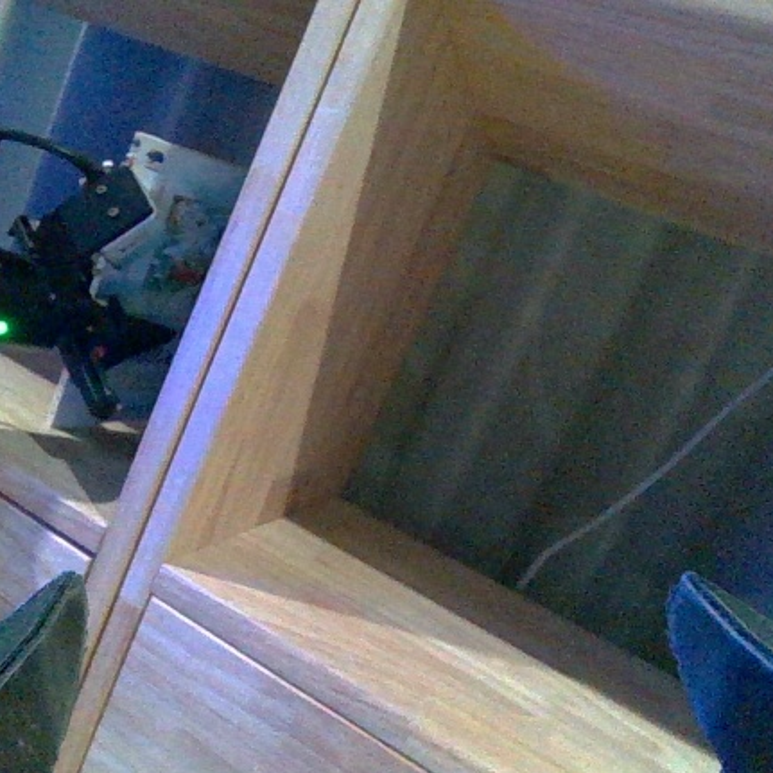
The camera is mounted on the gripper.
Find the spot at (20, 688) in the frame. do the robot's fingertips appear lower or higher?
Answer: In the frame, the robot's fingertips appear higher than the spot at (20, 688).
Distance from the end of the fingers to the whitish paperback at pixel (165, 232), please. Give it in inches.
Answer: About 15.7 inches from the whitish paperback at pixel (165, 232).
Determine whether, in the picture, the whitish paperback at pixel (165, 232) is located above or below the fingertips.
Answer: In the picture, the whitish paperback at pixel (165, 232) is above the fingertips.
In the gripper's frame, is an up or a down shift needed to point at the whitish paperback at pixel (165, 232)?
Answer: To aim directly at the whitish paperback at pixel (165, 232), the end effector must shift, in its own frame, down.
